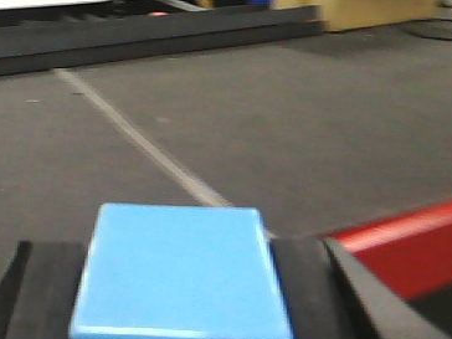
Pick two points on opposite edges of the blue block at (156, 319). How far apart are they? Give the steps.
Actual span ~ 3.0 cm
Edges: (71, 319), (289, 319)
Span in the image = 289 - 71 = 218 px
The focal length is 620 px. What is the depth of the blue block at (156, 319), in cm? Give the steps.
Depth = focal length * actual span / span in the image = 620 * 3.0 / 218 = 8.5 cm
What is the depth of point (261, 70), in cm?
132.4
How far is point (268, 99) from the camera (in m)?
1.155
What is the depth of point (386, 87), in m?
1.187
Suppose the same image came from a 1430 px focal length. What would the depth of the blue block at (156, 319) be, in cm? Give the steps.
Depth = focal length * actual span / span in the image = 1430 * 3.0 / 218 = 19.7 cm
